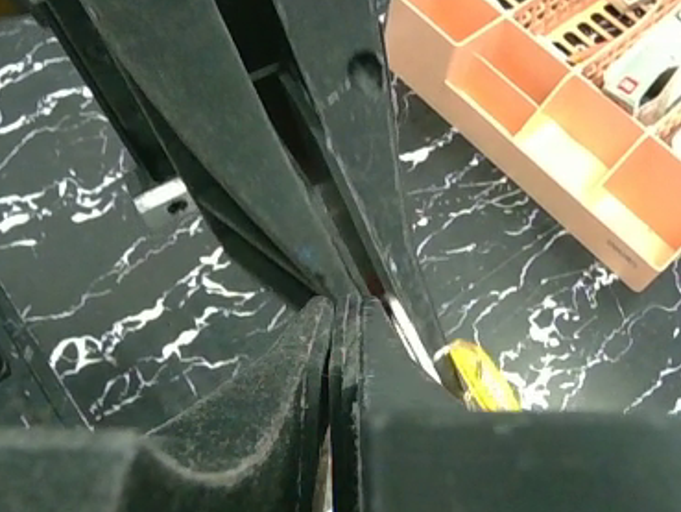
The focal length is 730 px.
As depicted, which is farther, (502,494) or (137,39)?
(137,39)

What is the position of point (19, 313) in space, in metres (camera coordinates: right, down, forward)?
(-0.239, 0.042, 0.554)

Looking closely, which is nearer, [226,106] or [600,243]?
[226,106]

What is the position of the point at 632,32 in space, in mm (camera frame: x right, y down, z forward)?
(262, -200, 629)

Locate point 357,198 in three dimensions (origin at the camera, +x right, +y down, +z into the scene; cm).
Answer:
(0.4, -1.2, 15.4)

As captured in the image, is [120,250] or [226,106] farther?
[120,250]

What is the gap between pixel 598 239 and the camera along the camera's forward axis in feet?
1.957

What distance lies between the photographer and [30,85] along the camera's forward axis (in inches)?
25.68

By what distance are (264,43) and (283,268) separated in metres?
0.058

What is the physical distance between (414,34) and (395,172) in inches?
20.02

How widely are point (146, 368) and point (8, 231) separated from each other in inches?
6.44

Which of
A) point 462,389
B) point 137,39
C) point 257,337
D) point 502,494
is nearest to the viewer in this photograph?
point 502,494

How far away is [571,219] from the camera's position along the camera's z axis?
0.610 meters

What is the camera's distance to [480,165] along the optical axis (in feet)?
2.125

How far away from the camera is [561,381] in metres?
0.558

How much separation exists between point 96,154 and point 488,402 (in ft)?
1.753

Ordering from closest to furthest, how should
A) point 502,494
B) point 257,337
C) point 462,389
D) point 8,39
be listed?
1. point 502,494
2. point 462,389
3. point 257,337
4. point 8,39

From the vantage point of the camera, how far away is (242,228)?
0.594 ft

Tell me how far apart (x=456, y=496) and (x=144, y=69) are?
0.390 feet

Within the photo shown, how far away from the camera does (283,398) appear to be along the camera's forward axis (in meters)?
0.092

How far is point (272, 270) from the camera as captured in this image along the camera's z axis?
189mm

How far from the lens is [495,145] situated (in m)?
0.633

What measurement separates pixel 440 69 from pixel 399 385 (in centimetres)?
57.2
